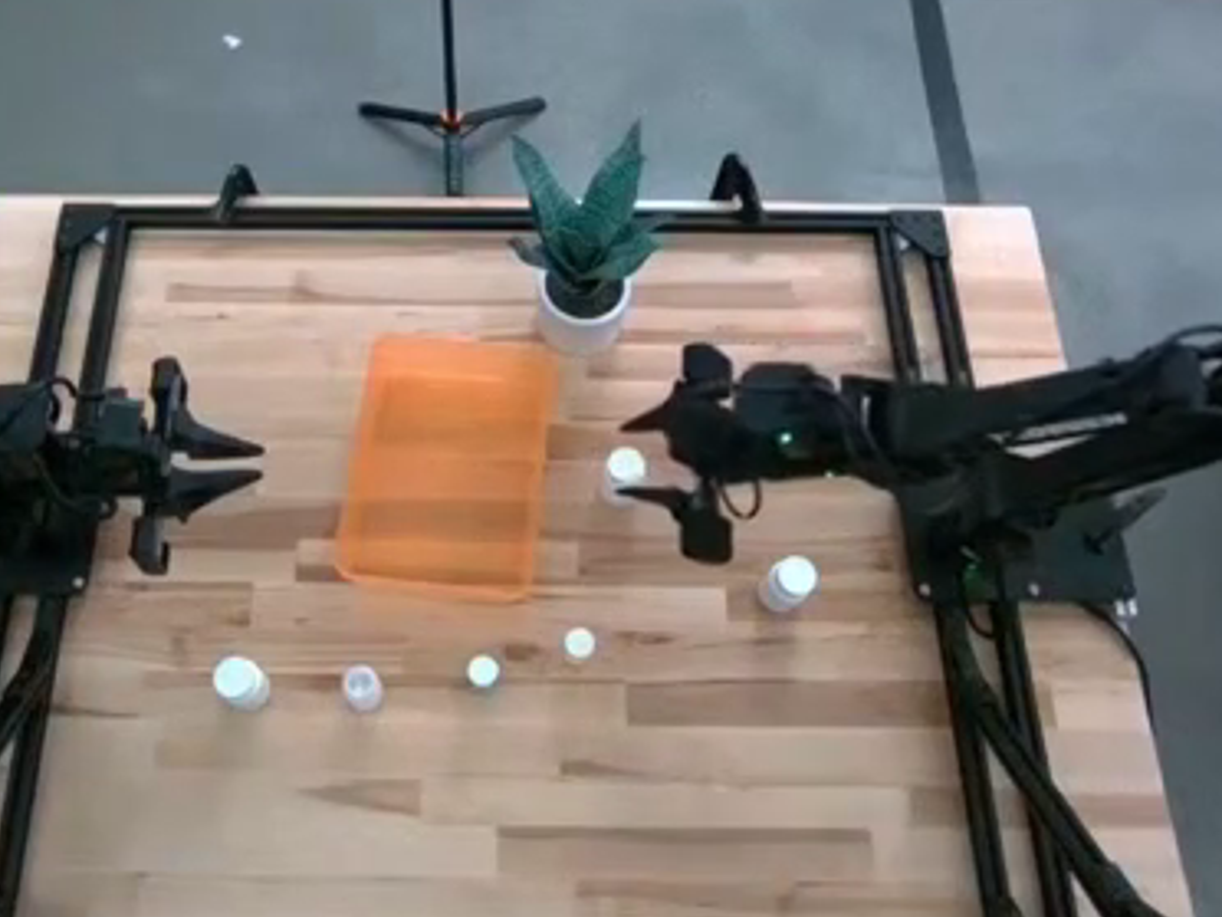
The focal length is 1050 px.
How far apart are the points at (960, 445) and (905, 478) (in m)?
0.047
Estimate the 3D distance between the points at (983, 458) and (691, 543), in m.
0.281
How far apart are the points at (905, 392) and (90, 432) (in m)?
0.657
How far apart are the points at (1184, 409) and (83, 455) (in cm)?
80.9
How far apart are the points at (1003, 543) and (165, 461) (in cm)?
72.7
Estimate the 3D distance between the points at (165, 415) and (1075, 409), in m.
0.710
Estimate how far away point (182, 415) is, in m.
0.881
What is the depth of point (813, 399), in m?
0.777
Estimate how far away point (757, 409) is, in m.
0.797
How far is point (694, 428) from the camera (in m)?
0.840
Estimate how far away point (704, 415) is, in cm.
85.0
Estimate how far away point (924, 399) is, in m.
0.804
